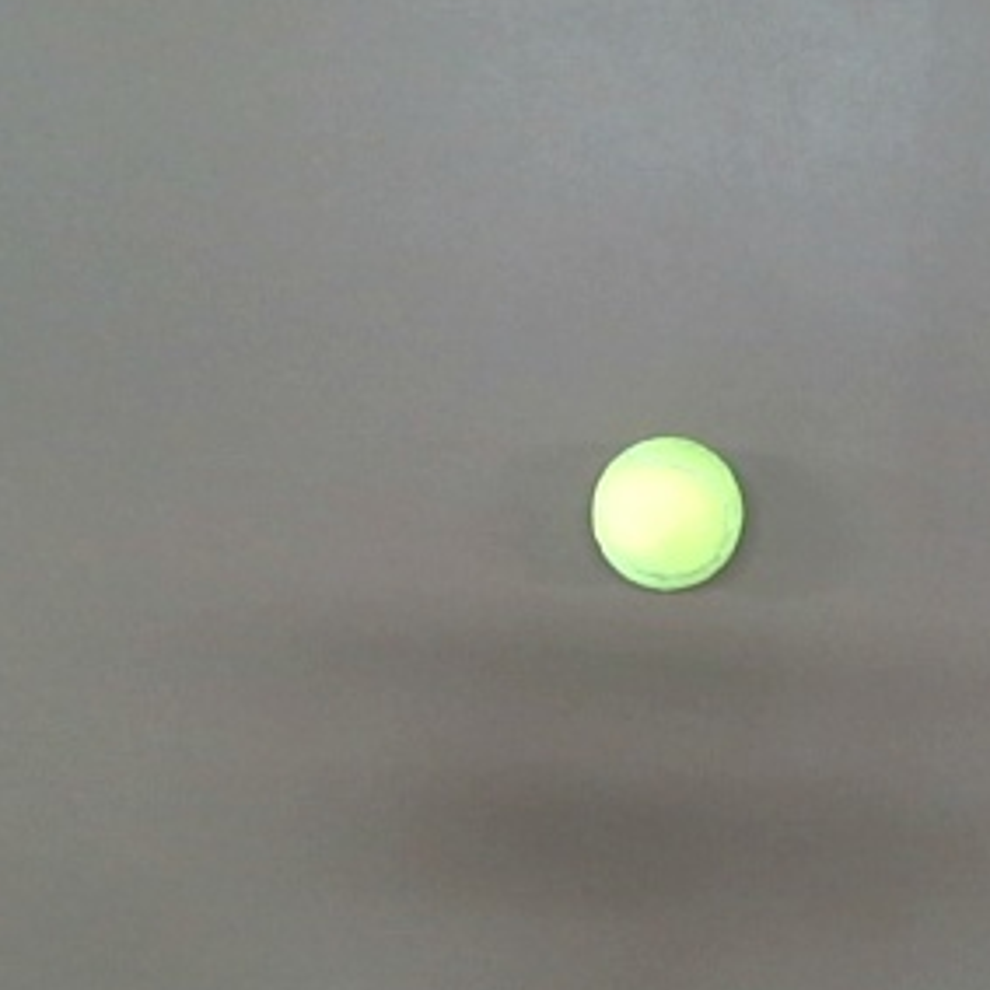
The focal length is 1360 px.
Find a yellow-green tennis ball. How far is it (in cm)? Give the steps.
Location: (669, 498)
Endpoints: (592, 514), (743, 514)
Apparent size = 743 - 592 = 151 px
True size: about 6.5 cm
Distance from the camera = focal length * true size / apparent size = 1360 * 6.5 / 151 = 58.5 cm
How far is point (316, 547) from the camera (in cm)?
61.2
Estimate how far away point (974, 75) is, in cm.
56.6
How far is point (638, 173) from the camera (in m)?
0.578
